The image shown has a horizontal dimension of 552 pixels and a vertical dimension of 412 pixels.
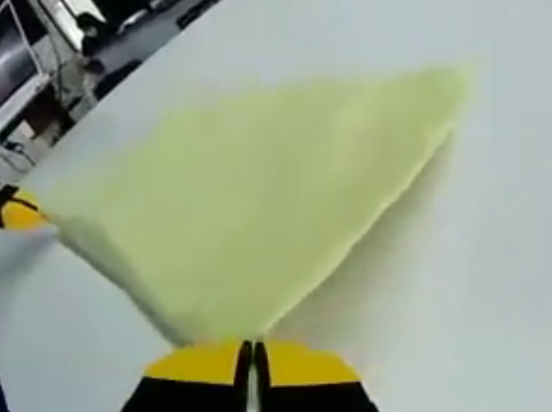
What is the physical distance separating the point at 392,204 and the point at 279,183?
0.254 ft

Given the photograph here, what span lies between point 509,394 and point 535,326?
0.027m

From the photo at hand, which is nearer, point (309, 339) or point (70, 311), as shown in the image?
point (309, 339)

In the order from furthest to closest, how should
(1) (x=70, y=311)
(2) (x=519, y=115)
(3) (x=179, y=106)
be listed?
(3) (x=179, y=106) > (1) (x=70, y=311) > (2) (x=519, y=115)

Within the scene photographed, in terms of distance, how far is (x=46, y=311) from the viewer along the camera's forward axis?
0.969 ft

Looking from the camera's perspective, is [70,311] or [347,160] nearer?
[347,160]

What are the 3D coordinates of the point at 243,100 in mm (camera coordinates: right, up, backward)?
(-32, 107, -391)

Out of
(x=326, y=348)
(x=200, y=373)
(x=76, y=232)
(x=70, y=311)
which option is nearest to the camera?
(x=200, y=373)

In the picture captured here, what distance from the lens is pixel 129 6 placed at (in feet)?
8.984

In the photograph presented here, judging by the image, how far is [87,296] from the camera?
0.282 m

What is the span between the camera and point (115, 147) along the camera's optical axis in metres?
0.514

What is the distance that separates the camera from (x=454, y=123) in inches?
8.50

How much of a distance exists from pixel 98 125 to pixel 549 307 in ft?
2.418

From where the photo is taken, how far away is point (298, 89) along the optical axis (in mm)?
347

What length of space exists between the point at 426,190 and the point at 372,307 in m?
0.069

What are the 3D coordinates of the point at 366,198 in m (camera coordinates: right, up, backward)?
(0.047, 0.003, -0.201)

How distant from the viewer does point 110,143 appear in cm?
55.2

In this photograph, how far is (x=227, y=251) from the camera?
229 mm

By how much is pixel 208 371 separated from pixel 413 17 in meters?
0.370

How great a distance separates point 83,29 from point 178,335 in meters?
3.788

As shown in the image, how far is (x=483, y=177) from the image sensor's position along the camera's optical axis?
0.179 m

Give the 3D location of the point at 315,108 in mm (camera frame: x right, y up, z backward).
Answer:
(32, 76, -303)

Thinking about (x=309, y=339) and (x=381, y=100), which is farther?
(x=381, y=100)
